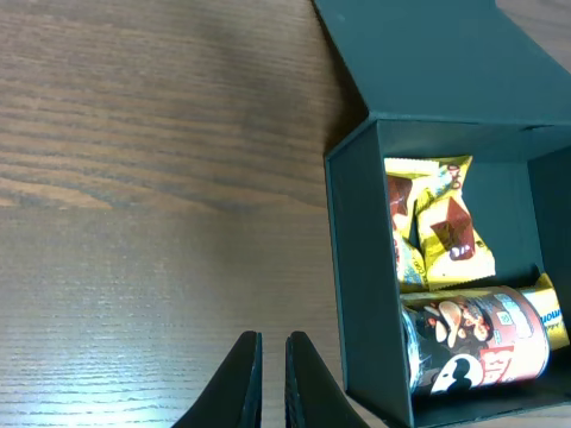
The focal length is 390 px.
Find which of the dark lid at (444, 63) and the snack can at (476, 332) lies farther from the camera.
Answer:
The dark lid.
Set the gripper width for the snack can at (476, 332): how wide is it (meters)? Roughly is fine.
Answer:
0.06 m.
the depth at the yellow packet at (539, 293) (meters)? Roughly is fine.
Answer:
0.30 m.
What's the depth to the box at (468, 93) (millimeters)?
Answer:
267 mm.
